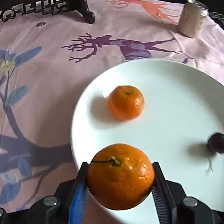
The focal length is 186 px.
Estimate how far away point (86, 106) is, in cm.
22.1
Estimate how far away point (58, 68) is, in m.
0.284
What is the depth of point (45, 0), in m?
0.356
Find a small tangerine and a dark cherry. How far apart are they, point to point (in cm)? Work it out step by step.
Small tangerine: at (126, 103), depth ≈ 21.7 cm
Dark cherry: at (218, 142), depth ≈ 21.1 cm
Offset in the image plane ≈ 12.7 cm
Depth offset = 21.7 - 21.1 = 0.6 cm
Distance = sqrt(offset in the image plane^2 + depth offset^2) = sqrt(12.7^2 + 0.6^2) = 12.7 cm
